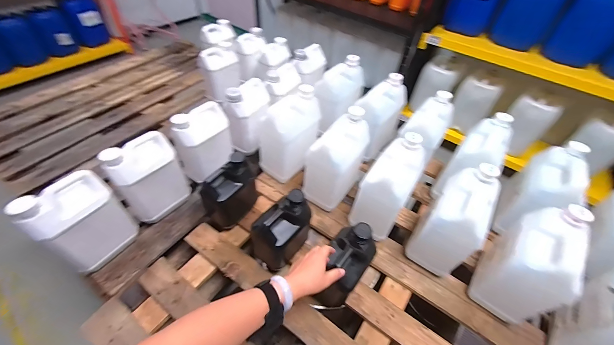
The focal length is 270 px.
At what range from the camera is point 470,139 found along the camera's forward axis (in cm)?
81.6

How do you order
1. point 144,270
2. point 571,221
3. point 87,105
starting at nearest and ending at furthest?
point 571,221 < point 144,270 < point 87,105

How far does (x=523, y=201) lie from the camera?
779 millimetres

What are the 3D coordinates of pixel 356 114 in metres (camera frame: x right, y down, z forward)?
(0.144, -0.166, 0.772)

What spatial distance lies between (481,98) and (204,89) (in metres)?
1.707

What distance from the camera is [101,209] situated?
0.639m

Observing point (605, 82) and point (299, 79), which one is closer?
point (299, 79)

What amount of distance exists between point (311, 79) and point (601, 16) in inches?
61.40

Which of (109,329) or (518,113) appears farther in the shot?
(518,113)

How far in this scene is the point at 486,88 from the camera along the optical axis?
1.713 meters

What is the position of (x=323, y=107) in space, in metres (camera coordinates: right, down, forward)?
(0.062, -0.249, 1.022)

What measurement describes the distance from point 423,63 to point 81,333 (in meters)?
2.338

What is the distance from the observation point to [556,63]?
1.640 meters

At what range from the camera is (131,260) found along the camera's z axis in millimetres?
743

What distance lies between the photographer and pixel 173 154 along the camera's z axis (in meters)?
0.749

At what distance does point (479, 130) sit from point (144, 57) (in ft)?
5.765

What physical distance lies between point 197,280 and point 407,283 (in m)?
0.595

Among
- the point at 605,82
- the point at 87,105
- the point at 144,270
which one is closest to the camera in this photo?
the point at 144,270

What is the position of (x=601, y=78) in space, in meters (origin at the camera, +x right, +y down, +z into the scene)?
(1.706, -0.545, 1.547)

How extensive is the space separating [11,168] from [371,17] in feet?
7.653

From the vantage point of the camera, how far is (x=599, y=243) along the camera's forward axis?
731 millimetres

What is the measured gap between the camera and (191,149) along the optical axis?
791mm

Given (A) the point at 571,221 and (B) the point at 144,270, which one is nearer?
(A) the point at 571,221
